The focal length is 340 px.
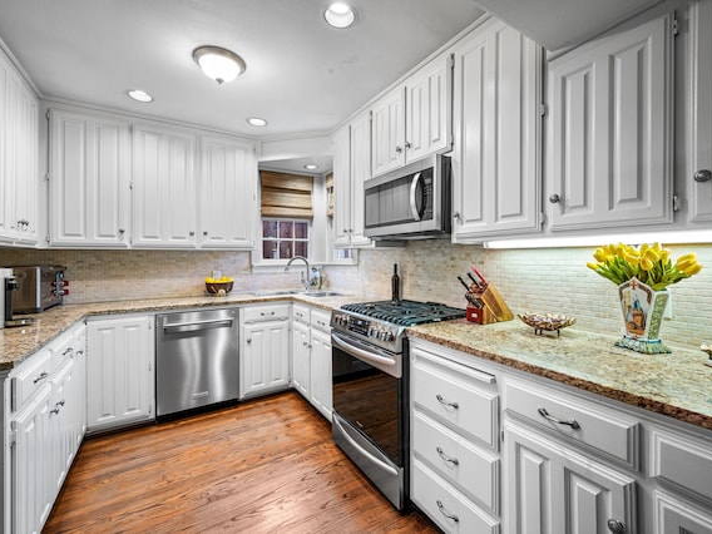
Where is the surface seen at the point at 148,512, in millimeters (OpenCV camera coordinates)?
(-1088, 1288, 1828)

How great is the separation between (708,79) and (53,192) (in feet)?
12.6

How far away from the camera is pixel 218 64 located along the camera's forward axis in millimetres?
2083

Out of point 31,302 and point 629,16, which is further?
point 31,302

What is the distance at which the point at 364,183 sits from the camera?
2.64m

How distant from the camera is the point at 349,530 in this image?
1.67 meters

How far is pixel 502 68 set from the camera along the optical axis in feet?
5.39

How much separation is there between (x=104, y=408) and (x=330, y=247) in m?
2.48

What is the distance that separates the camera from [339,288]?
3.83 meters

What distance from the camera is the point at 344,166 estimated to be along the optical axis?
121 inches

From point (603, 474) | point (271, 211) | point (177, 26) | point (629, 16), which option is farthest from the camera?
point (271, 211)

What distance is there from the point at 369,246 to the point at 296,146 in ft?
4.93

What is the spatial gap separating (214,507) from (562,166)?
2.40 m

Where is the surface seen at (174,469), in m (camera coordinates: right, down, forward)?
(-1.14, 1.28, 2.19)

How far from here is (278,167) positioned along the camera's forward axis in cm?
389

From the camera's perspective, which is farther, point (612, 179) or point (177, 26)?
point (177, 26)

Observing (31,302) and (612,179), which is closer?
(612,179)

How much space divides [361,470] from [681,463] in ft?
5.59

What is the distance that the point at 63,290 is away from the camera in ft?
9.23

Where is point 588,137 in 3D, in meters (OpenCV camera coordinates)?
(0.92, -0.51, 1.32)

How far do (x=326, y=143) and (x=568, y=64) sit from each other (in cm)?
236

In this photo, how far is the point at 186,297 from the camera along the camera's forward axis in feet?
11.2

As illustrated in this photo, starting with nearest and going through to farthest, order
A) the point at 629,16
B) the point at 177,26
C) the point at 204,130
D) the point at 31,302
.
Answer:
the point at 629,16, the point at 177,26, the point at 31,302, the point at 204,130
